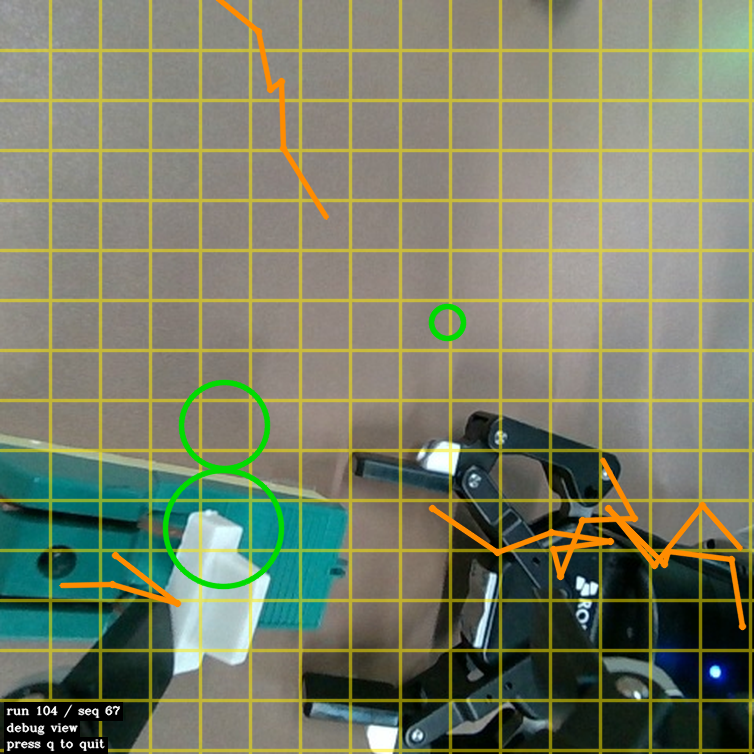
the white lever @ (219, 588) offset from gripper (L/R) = left by 1.2 in
